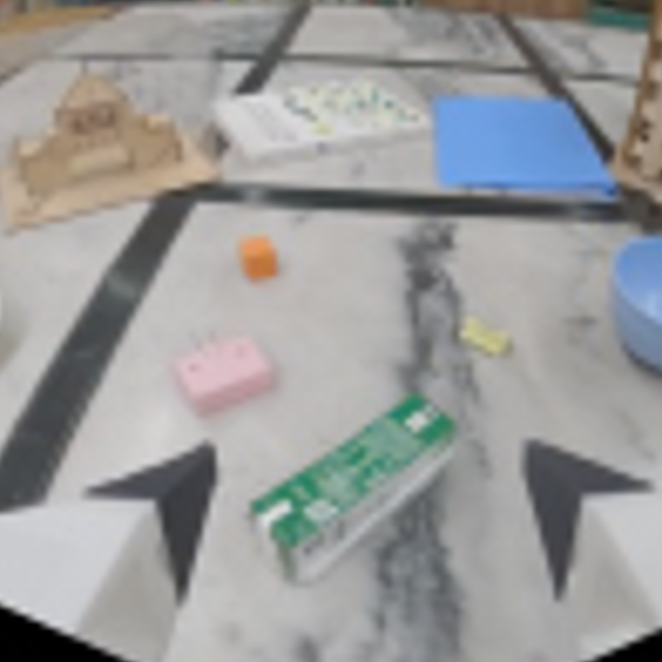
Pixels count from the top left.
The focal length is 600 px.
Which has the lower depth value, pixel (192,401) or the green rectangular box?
For pixel (192,401) versus the green rectangular box, closer to the camera is the green rectangular box.
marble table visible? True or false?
True
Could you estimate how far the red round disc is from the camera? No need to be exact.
I can't find the red round disc in this picture.
